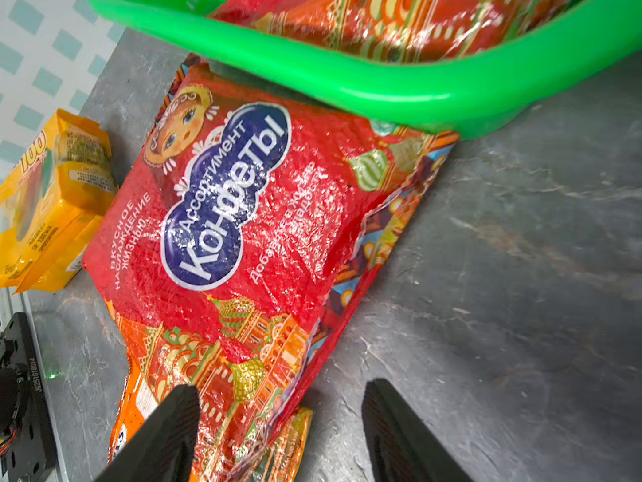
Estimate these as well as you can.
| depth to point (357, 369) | 174 mm |
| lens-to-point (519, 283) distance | 155 mm |
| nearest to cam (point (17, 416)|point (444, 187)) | point (444, 187) |
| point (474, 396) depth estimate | 152 mm |
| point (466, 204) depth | 171 mm |
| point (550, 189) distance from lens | 159 mm |
